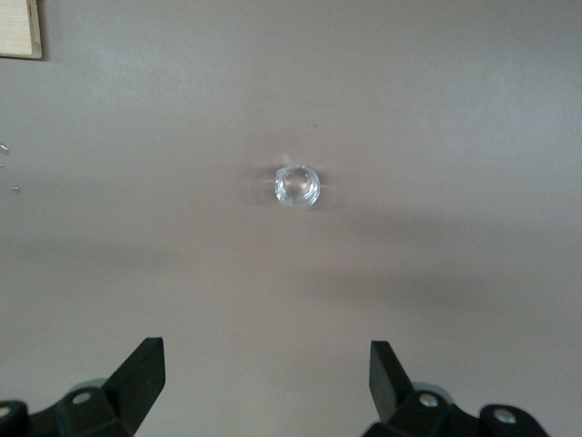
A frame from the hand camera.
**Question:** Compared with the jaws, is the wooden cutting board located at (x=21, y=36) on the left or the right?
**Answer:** left

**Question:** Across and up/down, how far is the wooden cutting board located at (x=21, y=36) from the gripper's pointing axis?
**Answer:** 11.1 in left, then 9.1 in up

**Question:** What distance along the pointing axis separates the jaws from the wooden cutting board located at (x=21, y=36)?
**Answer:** approx. 9.7 in

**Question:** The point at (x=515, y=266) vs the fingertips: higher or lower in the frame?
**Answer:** higher

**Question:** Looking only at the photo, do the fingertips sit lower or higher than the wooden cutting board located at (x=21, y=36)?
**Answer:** lower

